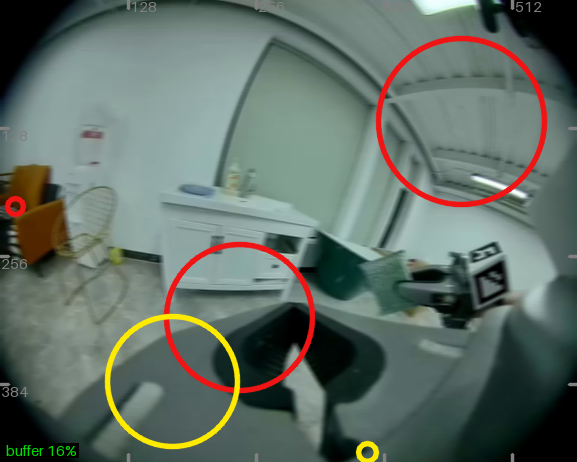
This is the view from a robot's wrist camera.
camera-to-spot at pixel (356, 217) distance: 2072 millimeters
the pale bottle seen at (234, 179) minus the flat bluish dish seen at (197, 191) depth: 187 millimeters
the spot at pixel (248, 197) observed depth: 1197 millimeters
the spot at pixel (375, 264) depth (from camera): 230 millimeters
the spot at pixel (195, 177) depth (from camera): 995 millimeters
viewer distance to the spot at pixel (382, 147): 1756 millimeters
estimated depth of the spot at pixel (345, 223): 1850 millimeters
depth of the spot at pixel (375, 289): 235 millimeters
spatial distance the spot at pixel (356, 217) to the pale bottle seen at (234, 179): 1838 millimeters
